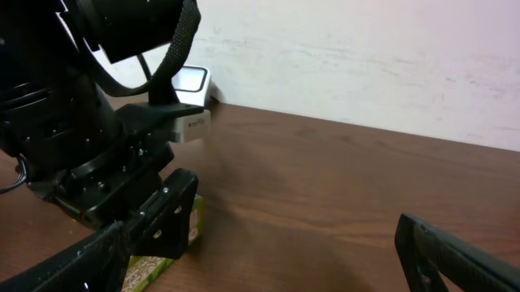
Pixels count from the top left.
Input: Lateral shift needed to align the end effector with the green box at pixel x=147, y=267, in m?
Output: left 0.094
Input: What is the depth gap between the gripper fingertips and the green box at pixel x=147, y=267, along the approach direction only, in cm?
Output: 8.6
